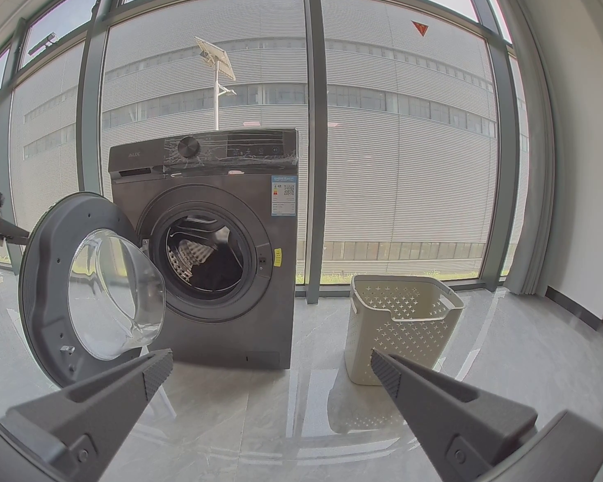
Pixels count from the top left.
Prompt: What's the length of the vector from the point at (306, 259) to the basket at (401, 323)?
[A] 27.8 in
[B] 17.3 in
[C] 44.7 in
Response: [A] 27.8 in

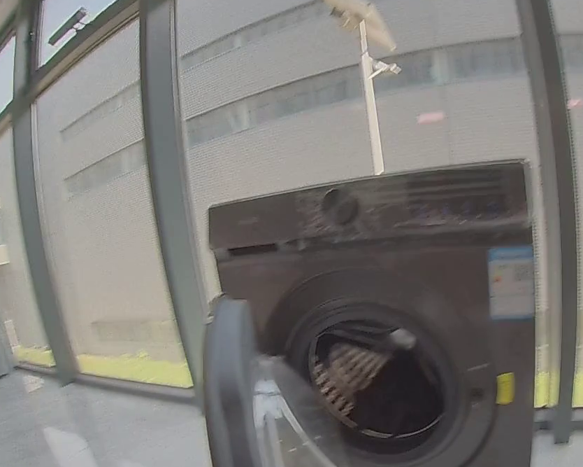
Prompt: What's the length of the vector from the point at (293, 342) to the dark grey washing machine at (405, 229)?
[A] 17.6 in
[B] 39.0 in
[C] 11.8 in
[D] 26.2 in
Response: [C] 11.8 in

